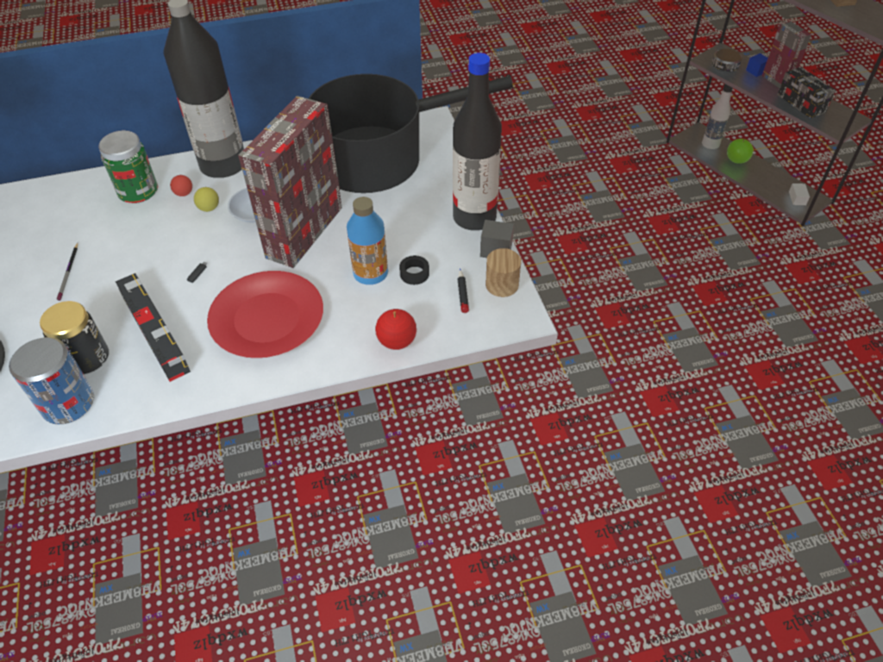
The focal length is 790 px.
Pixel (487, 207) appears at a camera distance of 1.31 m.
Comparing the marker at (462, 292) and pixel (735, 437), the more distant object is pixel (735, 437).
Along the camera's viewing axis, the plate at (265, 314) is 1.22 m out.
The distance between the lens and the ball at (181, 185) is 1.37 m.
